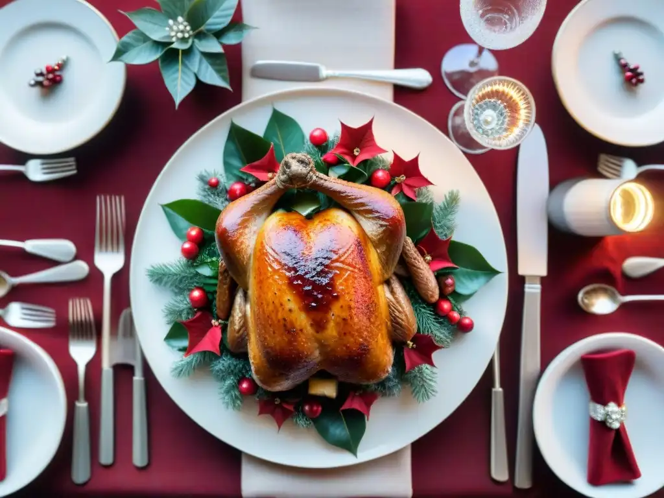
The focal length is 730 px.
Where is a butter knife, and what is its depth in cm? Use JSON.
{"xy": [324, 74], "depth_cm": 65.3}
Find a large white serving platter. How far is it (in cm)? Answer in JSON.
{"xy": [388, 410], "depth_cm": 63.8}
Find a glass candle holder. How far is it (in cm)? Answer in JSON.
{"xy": [600, 207], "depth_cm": 61.3}
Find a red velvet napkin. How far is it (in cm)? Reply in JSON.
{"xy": [602, 436], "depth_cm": 64.6}
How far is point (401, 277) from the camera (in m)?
0.624
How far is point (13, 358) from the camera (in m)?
0.652
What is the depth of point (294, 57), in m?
0.657
